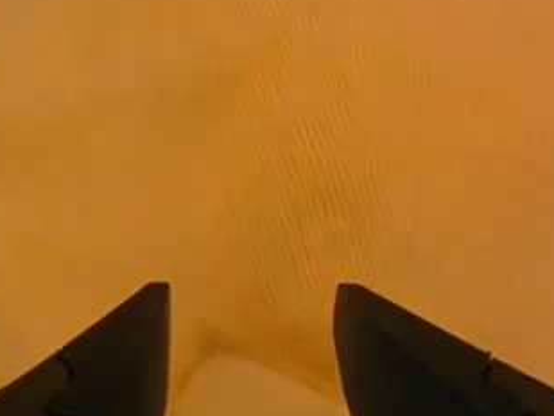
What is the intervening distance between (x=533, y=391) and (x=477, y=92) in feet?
0.339

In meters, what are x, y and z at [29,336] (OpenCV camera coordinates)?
(-0.065, 0.034, 0.146)

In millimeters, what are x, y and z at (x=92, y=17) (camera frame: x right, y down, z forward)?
(-50, -52, 153)

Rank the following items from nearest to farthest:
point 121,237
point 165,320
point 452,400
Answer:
1. point 452,400
2. point 165,320
3. point 121,237

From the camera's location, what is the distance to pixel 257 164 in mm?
152

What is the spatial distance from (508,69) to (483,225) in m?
0.041

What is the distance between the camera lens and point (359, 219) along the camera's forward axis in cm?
15.3

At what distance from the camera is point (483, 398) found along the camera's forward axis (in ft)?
0.219

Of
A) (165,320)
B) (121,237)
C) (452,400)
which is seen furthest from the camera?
(121,237)

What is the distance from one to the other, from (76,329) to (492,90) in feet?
0.409

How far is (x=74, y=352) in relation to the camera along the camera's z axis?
0.234 ft

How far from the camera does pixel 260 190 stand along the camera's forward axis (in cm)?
15.2

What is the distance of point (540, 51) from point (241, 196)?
8.6 centimetres

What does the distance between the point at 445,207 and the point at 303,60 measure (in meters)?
0.053

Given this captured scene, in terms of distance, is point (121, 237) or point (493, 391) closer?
point (493, 391)

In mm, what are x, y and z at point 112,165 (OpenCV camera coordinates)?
(-44, -11, 151)

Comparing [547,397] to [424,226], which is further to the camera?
[424,226]

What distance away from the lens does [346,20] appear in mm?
156

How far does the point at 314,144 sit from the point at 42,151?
73 mm

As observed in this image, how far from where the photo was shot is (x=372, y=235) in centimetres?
15.3

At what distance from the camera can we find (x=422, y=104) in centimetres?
15.6

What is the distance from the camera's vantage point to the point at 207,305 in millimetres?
149

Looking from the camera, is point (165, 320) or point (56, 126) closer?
point (165, 320)
